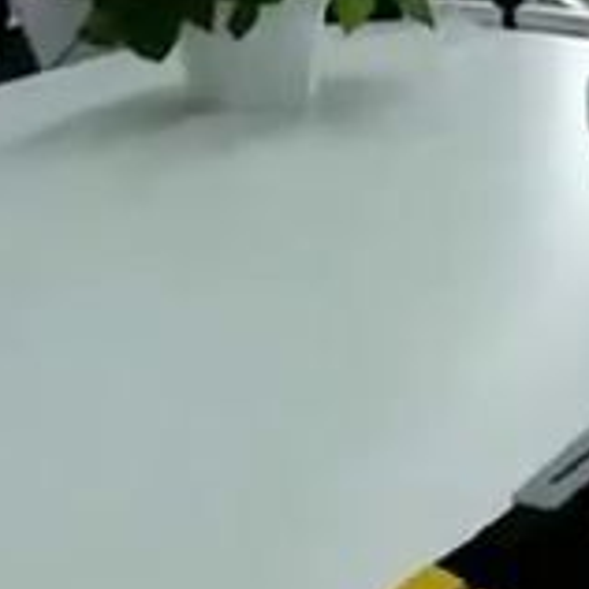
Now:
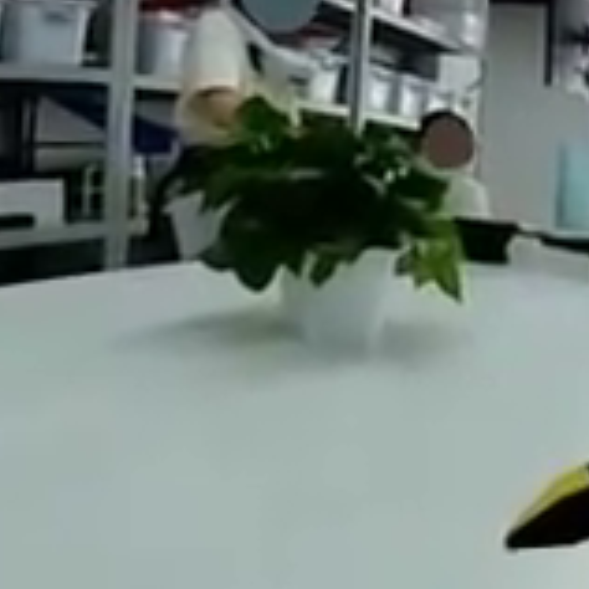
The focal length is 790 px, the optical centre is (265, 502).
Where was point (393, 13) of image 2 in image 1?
out of view
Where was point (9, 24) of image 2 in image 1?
out of view
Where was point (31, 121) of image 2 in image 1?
out of view
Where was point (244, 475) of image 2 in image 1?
[240, 290]
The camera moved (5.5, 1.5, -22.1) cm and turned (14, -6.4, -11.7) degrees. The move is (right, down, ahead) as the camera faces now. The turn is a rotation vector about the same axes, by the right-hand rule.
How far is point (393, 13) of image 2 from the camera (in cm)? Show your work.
Same point in image 1: out of view, so can't triangulate
Depth ≈ 352.8 cm
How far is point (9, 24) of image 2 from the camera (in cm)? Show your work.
Same point in image 1: out of view, so can't triangulate
Depth ≈ 203.1 cm
